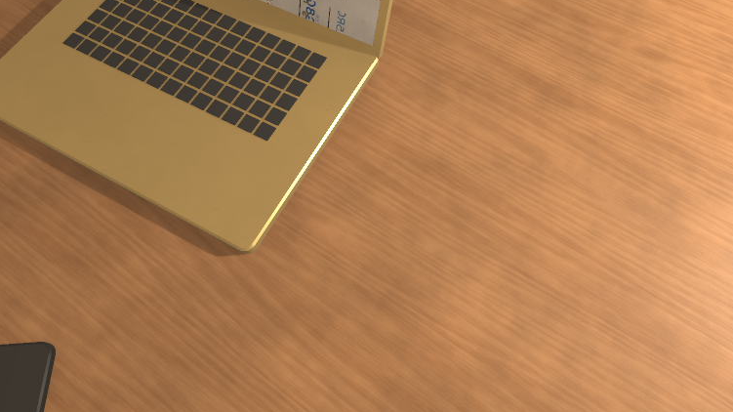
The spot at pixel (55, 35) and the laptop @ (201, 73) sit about 176 mm from each other.
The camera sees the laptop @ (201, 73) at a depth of 499 mm.
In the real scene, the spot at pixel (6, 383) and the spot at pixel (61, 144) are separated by 214 mm, point to point.
